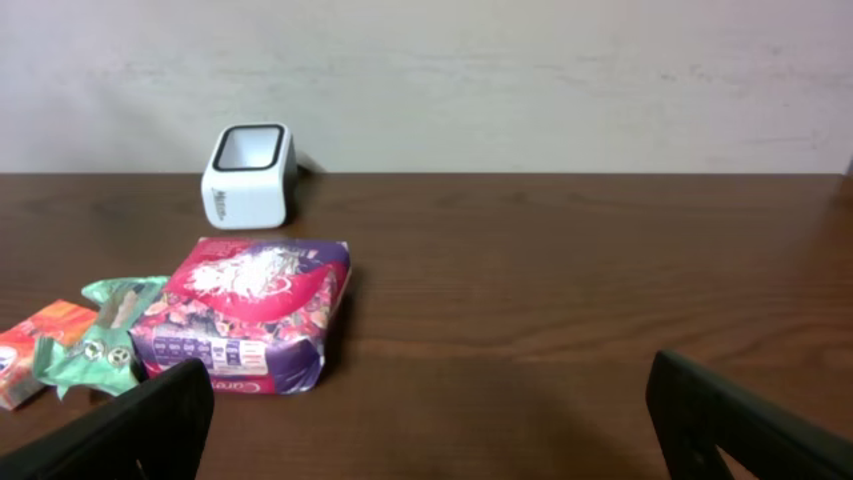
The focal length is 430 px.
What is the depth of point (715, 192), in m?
0.535
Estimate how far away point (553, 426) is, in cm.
26.6
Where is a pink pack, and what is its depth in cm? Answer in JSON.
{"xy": [241, 311], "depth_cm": 27.8}
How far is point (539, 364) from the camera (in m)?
0.308
